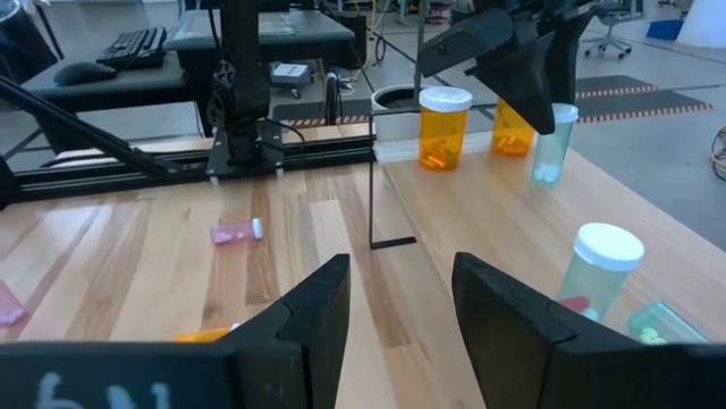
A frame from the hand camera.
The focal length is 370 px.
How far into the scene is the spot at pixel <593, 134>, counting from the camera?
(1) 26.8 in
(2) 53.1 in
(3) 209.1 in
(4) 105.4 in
(4) 105.4 in
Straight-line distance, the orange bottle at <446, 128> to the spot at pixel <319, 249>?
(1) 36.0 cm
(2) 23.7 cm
(2) 23.7 cm
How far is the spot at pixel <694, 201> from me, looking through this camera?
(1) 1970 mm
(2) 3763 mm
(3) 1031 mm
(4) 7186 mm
(1) 1970 mm
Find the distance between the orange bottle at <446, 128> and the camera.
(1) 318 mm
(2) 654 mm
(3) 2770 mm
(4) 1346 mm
(1) 318 mm
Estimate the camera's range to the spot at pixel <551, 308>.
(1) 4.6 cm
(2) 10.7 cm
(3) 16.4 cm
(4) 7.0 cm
(4) 7.0 cm
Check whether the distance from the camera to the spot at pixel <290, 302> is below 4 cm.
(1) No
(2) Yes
(1) No
